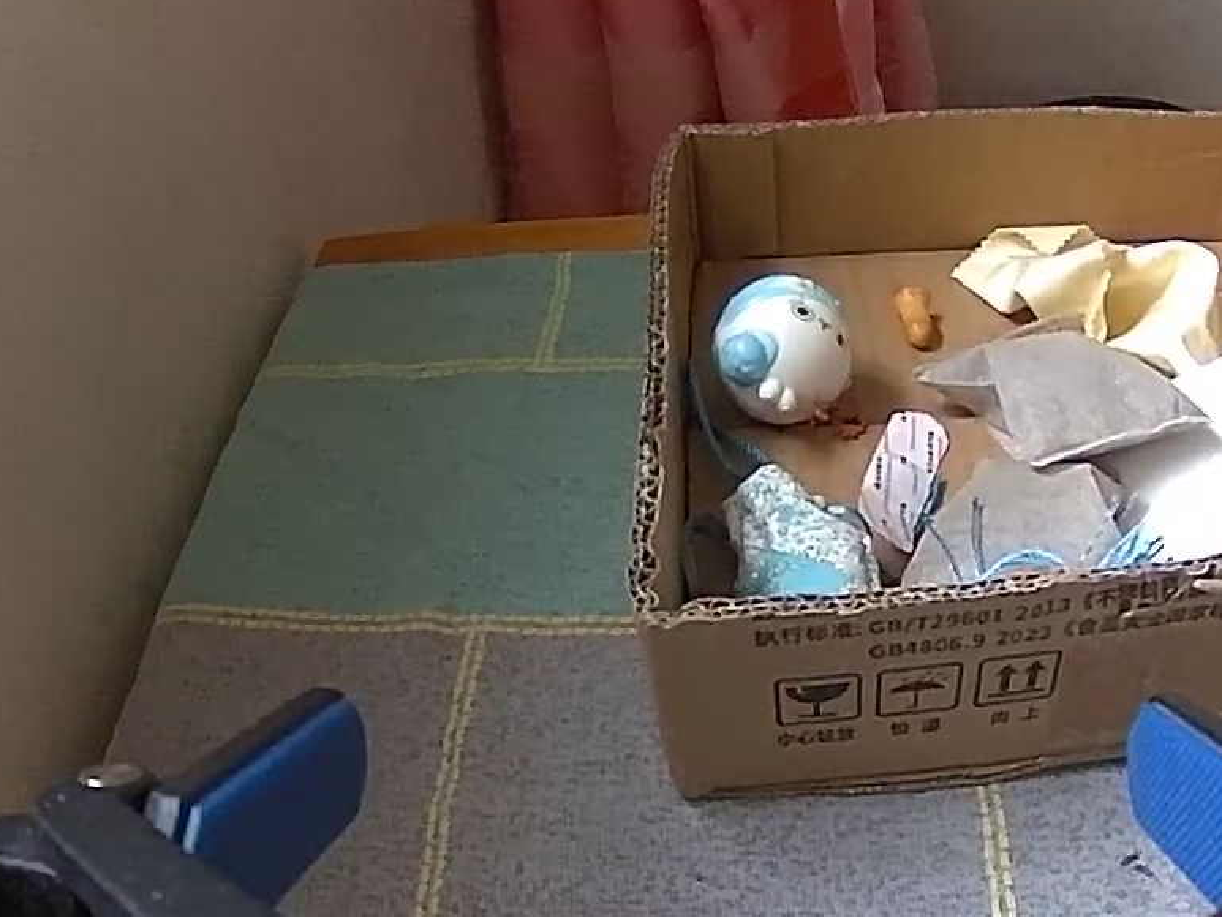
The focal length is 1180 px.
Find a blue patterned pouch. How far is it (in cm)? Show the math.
Pixel: (794, 549)
Edge pixels: (730, 541), (858, 522)
Span in the image = √((858 - 730)² + (541 - 522)²) = 129 px
Physical span ≈ 3.7 cm
Depth = focal length · physical span / span in the image = 1180 · 3.7 / 129 = 33.8 cm
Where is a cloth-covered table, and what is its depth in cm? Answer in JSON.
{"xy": [443, 468], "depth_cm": 40.9}
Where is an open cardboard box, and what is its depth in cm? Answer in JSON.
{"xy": [1094, 656], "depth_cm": 27.2}
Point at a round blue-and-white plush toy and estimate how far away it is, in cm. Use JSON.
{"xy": [781, 348], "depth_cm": 36.6}
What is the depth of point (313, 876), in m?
0.29
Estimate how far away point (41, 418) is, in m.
0.32
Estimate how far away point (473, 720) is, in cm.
32.7
